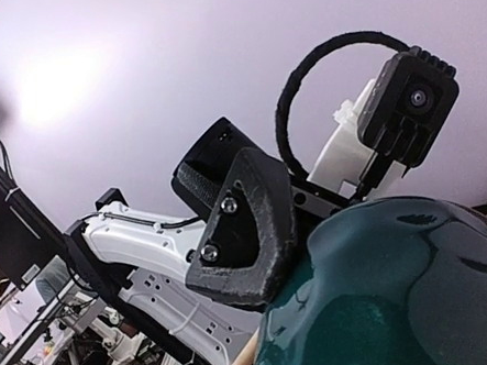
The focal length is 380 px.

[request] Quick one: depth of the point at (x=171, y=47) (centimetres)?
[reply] 59.7 centimetres.
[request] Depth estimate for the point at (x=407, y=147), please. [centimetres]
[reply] 17.5 centimetres.
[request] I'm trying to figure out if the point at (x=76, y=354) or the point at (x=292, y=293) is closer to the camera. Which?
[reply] The point at (x=292, y=293).
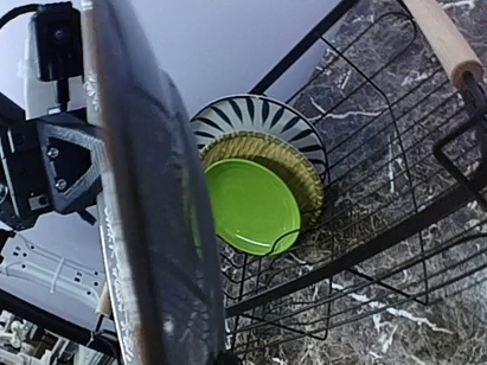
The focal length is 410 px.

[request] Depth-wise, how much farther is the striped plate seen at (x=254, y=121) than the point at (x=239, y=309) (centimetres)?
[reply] 20.7 centimetres.
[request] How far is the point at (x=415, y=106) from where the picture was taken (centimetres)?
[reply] 47.5 centimetres.
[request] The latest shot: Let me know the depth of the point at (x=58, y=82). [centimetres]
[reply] 25.4 centimetres.
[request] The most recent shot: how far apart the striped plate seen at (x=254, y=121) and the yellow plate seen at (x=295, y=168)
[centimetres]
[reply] 8.4 centimetres.
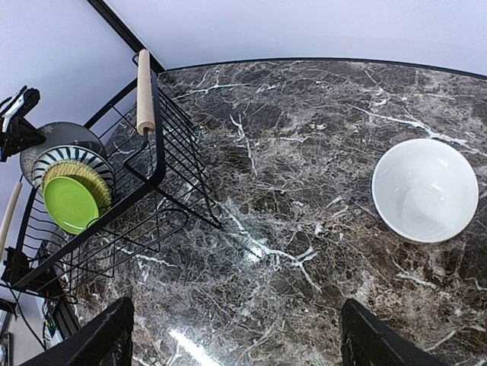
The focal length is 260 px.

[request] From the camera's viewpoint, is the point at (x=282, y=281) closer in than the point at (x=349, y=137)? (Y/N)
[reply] Y.
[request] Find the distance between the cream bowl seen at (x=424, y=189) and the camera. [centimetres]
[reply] 25.0 centimetres.
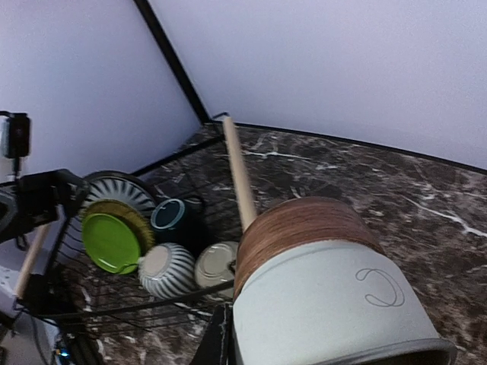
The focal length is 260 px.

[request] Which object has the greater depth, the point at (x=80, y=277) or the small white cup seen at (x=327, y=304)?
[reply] The point at (x=80, y=277).
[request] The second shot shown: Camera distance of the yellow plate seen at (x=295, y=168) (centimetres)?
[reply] 48.8 centimetres.
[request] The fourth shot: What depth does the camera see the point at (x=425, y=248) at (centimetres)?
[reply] 33.4 centimetres.
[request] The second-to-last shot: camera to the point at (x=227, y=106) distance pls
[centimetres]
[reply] 52.4 centimetres.
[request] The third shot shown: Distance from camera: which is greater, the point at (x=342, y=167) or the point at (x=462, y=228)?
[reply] The point at (x=342, y=167).
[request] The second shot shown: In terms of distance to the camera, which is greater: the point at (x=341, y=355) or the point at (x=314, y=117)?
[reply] The point at (x=314, y=117).
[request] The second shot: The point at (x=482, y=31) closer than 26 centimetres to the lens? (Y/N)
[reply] N.
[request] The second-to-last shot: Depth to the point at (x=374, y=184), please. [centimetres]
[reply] 23.7 centimetres.
